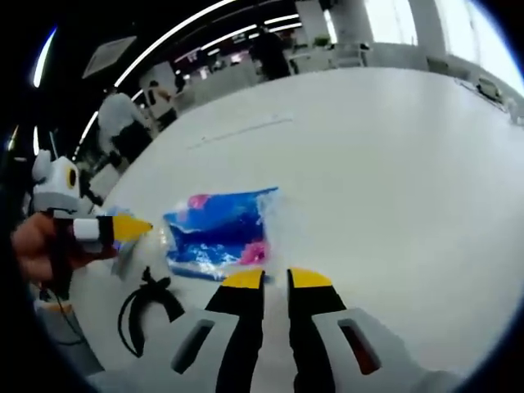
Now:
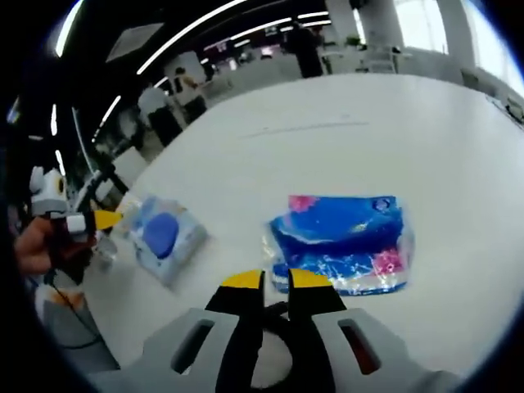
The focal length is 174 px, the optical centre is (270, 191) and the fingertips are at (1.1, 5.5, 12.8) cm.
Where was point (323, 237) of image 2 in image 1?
[197, 227]
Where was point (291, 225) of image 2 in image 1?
[186, 219]
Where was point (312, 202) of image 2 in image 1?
[206, 200]
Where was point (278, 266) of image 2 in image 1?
[171, 253]
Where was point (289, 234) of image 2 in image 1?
[175, 225]
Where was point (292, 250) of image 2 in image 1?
[183, 239]
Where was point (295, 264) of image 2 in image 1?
[184, 251]
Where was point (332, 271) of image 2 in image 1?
[205, 257]
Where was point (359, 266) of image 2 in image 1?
[228, 254]
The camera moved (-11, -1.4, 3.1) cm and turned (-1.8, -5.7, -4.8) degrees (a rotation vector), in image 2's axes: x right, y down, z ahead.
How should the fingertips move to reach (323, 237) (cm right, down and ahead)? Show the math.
Match in image 1: (197, 227)
Lens distortion: too large to triangulate
Depth by eye ≈ 14.6 cm
Right of the camera ≈ 4.7 cm
Down from the camera ≈ 4.1 cm
From the fingertips = (right, down, depth) − fingertips = (4.7, 4.1, 14.6) − (1.1, 5.5, 12.8) = (3.6, -1.4, 1.8) cm
Between the fingers? no
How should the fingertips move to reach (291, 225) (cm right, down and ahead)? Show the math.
Match in image 1: (186, 219)
Lens distortion: too large to triangulate
Depth by eye ≈ 16.0 cm
Right of the camera = (x − centre x) × depth / focal length = (291 − 270) × 16.0 / 174 = 1.9 cm
Down from the camera = (y − centre y) × depth / focal length = (225 − 191) × 16.0 / 174 = 3.1 cm
From the fingertips = (right, down, depth) − fingertips = (1.9, 3.1, 16.0) − (1.1, 5.5, 12.8) = (0.8, -2.4, 3.2) cm
Between the fingers? no
